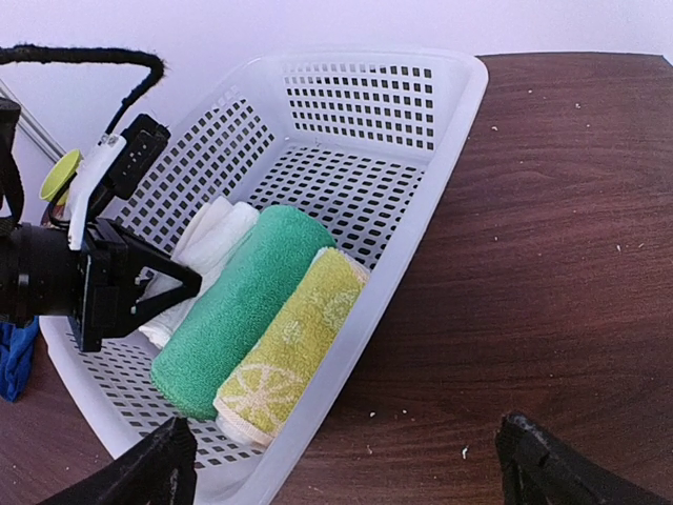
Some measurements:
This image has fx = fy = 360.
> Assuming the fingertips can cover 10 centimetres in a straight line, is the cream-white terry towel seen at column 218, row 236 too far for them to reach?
Yes
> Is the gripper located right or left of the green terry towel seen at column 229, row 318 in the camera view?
Right
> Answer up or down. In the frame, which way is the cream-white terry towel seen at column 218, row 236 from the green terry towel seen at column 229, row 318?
Up
